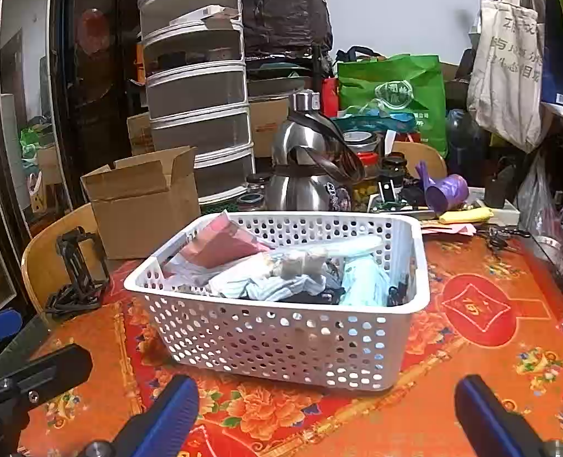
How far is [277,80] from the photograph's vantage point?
3.360ft

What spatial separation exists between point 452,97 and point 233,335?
119.4 cm

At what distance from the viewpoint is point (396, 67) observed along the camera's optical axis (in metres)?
1.025

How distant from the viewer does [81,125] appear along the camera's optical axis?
100.2 cm

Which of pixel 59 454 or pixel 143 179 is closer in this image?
pixel 59 454

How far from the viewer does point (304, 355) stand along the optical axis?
0.294 m

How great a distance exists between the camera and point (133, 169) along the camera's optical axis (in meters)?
0.593

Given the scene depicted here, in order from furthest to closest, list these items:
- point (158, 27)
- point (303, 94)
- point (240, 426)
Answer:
1. point (158, 27)
2. point (303, 94)
3. point (240, 426)

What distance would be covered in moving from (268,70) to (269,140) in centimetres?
24.2

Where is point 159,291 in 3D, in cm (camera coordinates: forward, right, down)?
(31.2, -12.0, 5.8)

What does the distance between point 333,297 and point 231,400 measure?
158 mm

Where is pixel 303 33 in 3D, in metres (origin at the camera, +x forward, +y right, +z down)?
(1.029, 0.050, -0.677)

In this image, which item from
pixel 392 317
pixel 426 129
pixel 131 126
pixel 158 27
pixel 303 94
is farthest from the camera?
pixel 131 126

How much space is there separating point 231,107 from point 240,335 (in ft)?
1.826

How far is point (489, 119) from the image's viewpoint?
2.468ft

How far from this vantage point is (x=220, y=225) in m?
0.374

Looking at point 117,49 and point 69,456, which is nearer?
point 69,456

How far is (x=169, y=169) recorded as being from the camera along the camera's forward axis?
59.3 centimetres

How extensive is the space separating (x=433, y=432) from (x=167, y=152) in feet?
2.271

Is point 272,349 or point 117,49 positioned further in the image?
point 117,49

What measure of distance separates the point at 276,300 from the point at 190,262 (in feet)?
0.469

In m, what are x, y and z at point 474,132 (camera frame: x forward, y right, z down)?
(1.059, 0.682, -0.377)

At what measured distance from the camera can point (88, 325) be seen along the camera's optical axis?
1.575ft
